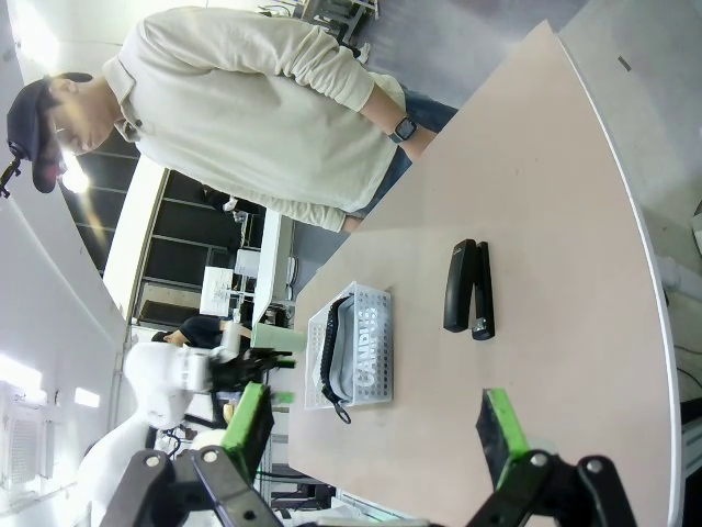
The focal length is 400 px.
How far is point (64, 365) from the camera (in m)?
3.063
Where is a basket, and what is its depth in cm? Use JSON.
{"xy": [374, 313], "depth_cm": 67.7}
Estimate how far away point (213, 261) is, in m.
6.550
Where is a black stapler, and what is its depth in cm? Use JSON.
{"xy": [468, 271], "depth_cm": 44.9}
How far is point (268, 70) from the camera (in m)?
0.660
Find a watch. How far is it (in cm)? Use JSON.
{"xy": [406, 129], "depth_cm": 72.2}
